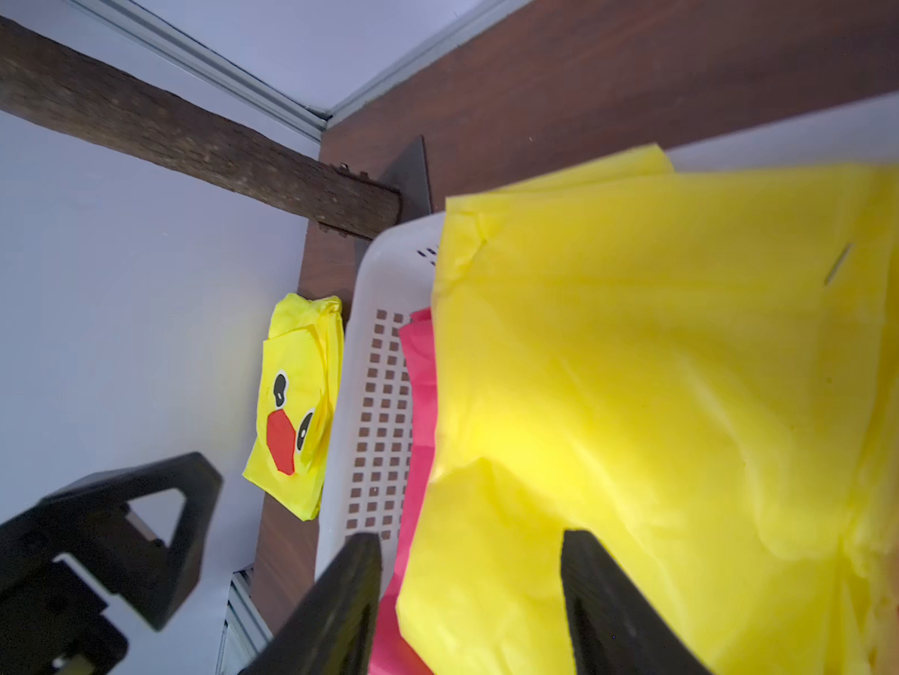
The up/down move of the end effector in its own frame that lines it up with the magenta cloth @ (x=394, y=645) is 0.154m down.
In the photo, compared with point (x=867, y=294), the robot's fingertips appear lower.
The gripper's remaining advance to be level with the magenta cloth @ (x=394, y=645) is 0.058m.
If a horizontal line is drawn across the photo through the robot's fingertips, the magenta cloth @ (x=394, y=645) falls below it.
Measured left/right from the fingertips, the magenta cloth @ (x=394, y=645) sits 0.036m left.
